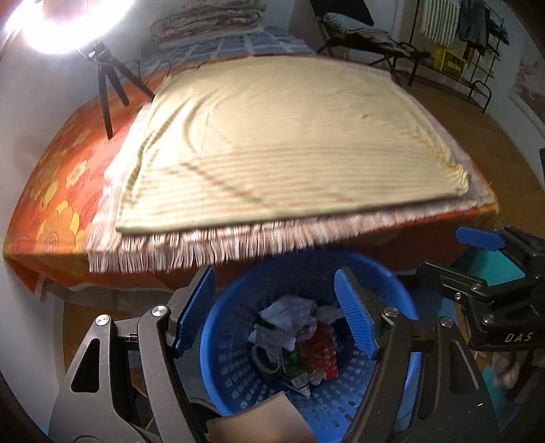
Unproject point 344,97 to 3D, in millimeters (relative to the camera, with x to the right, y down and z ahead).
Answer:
(139, -230, 342)

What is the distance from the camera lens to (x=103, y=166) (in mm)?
262

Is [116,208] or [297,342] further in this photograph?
[297,342]

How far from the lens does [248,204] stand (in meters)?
0.21

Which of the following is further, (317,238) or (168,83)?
(168,83)

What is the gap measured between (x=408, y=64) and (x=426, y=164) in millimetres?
2164

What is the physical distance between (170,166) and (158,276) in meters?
0.14

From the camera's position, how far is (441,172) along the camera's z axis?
25.1cm

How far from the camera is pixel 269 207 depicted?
8.27 inches

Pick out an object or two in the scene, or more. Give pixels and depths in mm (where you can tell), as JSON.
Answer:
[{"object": "bed", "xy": [51, 191]}, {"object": "red wrapper", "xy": [322, 353], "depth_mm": 359}, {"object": "green carton", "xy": [293, 366], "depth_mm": 311}, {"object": "tape roll", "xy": [264, 358], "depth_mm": 349}, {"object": "bright lamp", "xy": [74, 20]}, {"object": "blue perforated basket", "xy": [235, 344], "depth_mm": 281}]

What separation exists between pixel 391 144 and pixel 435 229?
14.4 centimetres

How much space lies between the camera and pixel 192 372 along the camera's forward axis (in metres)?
0.37

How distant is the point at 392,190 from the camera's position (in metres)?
0.23

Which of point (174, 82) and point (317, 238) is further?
point (174, 82)

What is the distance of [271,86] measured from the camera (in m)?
0.35

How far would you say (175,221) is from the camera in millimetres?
201

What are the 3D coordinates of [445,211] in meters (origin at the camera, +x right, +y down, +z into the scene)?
(0.243, -0.006, 0.221)

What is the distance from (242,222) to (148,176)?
0.460ft
